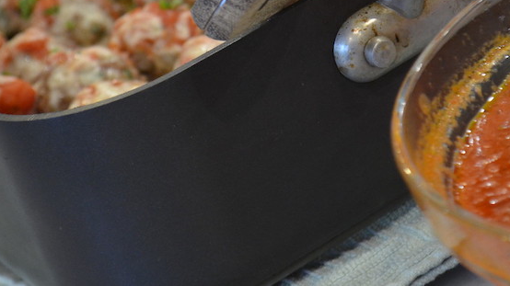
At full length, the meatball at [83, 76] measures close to 4.1 cm.
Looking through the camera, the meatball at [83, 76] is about 71.9 cm away.
